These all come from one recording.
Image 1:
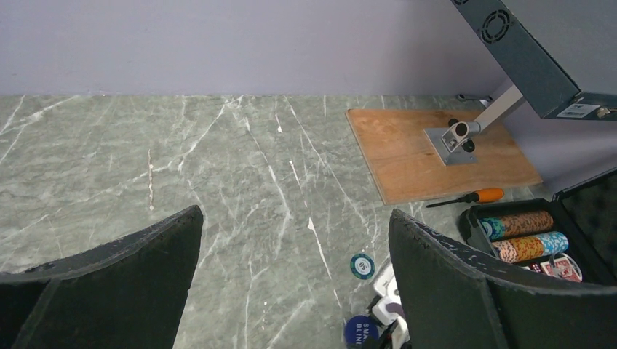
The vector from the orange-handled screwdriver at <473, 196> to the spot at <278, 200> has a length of 15.4 in.
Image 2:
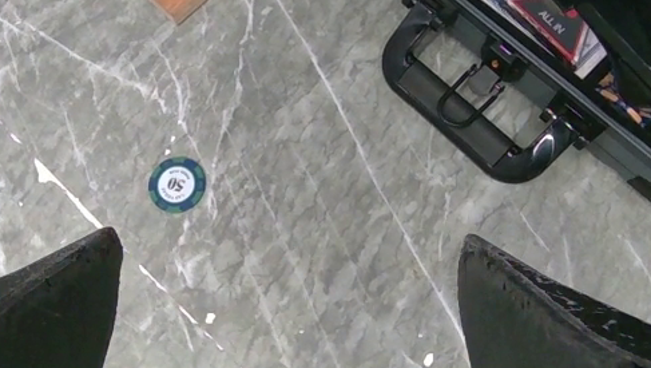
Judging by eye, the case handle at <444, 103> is 15.4 in from the camera.
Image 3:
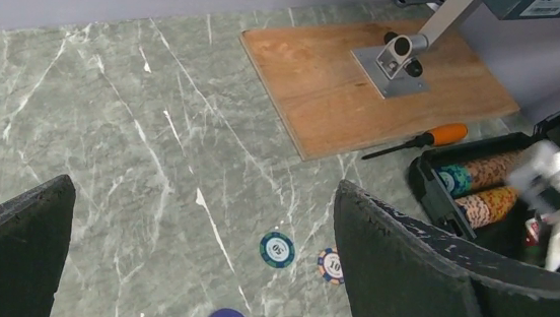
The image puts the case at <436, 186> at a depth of 22.3 in.
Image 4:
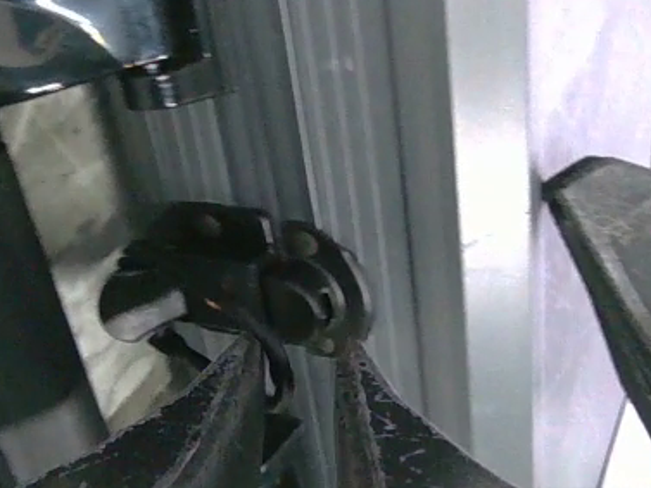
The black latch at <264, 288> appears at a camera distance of 6.2 in.
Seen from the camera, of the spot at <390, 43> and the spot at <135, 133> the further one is the spot at <135, 133>.
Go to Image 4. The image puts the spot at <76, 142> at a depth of 6.7 in.
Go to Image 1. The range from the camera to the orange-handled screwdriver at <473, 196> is 24.3 in.
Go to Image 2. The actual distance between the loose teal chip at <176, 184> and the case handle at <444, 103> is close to 7.6 in.
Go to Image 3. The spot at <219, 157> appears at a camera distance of 20.5 in.
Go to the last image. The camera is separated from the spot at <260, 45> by 5.5 in.
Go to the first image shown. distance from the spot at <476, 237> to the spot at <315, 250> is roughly 11.3 in
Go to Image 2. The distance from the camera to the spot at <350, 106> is 16.4 in.
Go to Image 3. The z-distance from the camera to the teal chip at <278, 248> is 19.1 in.
